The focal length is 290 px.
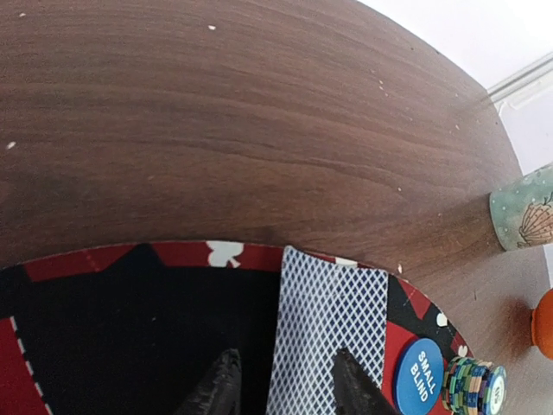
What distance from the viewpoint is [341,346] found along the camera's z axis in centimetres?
11.2

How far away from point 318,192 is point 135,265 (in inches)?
3.59

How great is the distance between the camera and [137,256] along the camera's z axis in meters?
0.09

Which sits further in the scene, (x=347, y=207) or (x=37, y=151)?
(x=347, y=207)

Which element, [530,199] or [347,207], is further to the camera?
[530,199]

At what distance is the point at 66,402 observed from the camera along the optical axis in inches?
2.45

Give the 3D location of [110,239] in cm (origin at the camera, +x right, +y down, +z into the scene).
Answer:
(-6.1, 0.8, 8.9)

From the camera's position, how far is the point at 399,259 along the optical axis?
16.1 cm

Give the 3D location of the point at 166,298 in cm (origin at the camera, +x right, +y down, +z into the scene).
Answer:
(-4.1, 2.8, 9.1)

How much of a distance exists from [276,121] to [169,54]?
0.217 feet

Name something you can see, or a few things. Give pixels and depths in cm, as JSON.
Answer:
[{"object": "blue small-blind button", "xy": [419, 378], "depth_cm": 13.6}, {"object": "white patterned mug", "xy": [524, 207], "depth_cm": 22.9}, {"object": "grey-blue-backed card", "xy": [328, 320], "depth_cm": 11.3}]

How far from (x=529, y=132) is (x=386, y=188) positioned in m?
0.59

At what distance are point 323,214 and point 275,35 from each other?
123 millimetres

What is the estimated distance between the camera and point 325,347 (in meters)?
0.11

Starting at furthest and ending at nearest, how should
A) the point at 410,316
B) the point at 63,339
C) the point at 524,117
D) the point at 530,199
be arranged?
1. the point at 524,117
2. the point at 530,199
3. the point at 410,316
4. the point at 63,339

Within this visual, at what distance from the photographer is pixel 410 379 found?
0.435 ft

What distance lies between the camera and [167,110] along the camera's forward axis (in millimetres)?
114

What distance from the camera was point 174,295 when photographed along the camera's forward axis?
93 millimetres
